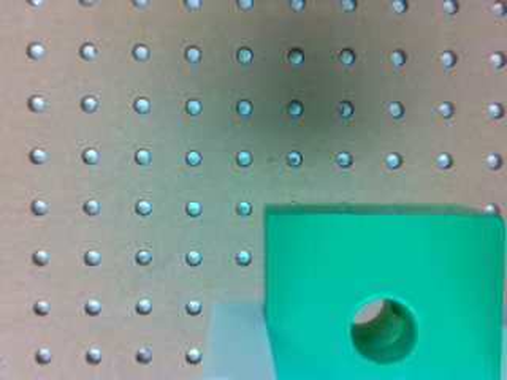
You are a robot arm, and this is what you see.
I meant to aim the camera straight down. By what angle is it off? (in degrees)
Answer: 5
